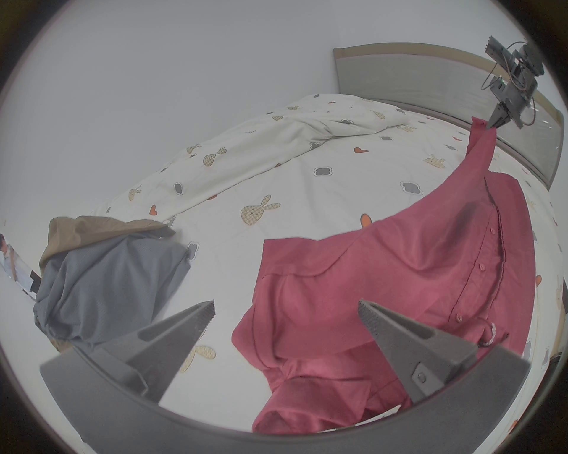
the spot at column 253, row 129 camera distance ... 60.0 cm.
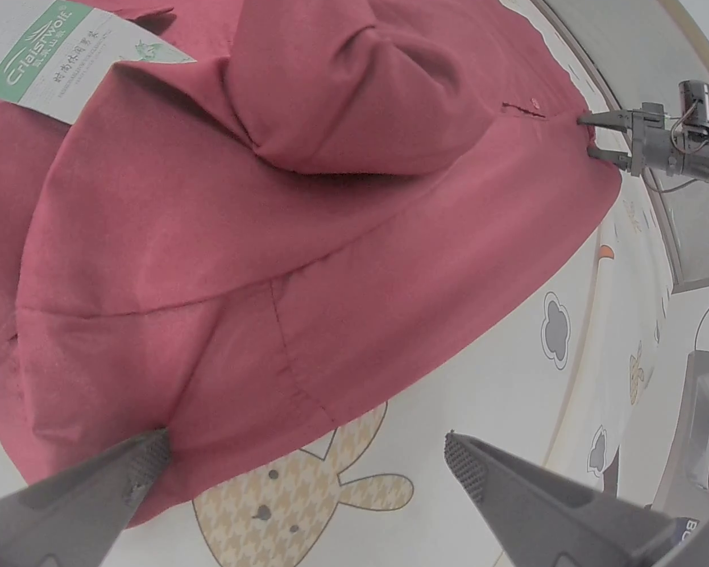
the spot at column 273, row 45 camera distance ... 6.7 cm.
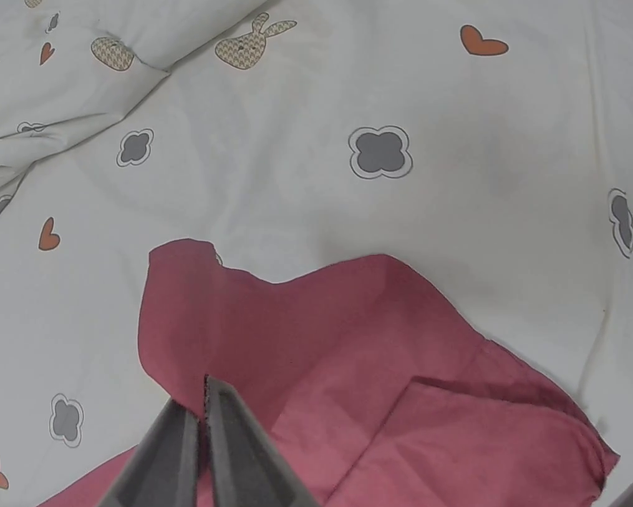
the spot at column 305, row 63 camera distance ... 26.5 cm.
